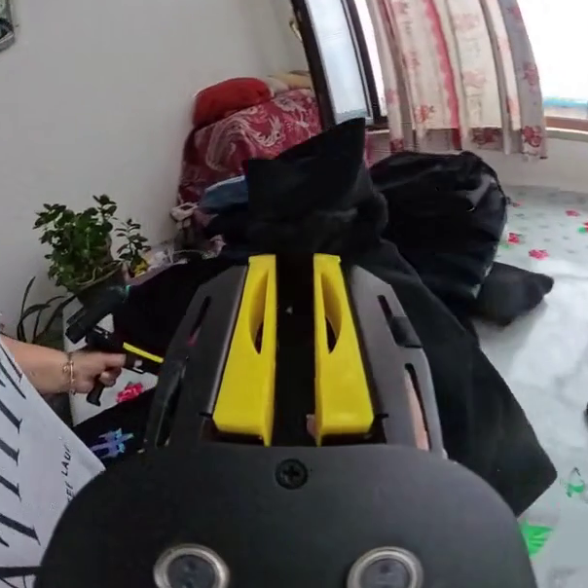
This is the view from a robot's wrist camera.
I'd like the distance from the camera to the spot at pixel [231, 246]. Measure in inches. 38.0 inches.
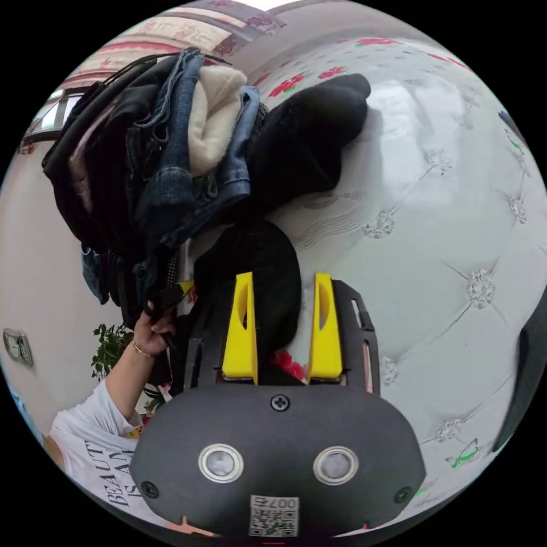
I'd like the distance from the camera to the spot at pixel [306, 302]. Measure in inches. 9.1 inches.
